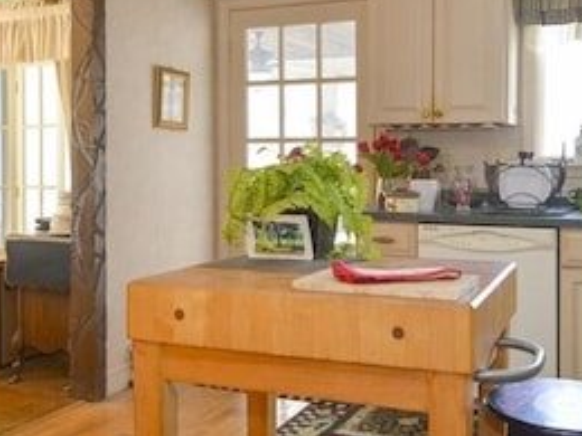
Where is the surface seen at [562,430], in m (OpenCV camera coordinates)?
(0.54, 0.42, 1.42)

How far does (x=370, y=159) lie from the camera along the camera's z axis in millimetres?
3698

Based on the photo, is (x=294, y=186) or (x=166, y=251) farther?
(x=166, y=251)

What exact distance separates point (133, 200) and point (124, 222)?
14 cm

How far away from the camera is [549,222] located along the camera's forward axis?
304cm

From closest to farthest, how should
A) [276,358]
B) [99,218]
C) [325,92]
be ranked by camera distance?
[276,358] → [99,218] → [325,92]

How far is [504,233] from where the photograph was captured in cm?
313

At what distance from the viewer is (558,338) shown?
10.1 feet

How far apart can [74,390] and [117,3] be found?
6.46 feet

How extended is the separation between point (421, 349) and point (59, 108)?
3929mm

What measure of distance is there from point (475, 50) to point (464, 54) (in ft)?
0.19

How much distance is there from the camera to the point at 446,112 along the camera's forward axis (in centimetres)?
354

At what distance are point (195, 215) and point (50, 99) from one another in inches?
52.6

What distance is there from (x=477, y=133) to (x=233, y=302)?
2625mm

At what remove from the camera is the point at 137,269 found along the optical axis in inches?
152

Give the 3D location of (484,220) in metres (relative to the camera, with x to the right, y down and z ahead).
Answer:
(0.87, 0.01, 3.15)

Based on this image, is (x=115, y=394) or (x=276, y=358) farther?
(x=115, y=394)

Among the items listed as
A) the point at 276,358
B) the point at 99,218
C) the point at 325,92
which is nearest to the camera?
the point at 276,358

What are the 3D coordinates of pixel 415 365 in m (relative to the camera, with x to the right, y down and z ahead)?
(0.24, 0.27, 1.35)

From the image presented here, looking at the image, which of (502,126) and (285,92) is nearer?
(502,126)

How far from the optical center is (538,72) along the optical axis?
3626mm

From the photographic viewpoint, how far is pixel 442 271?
1.57 m

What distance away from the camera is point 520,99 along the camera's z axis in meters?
3.65
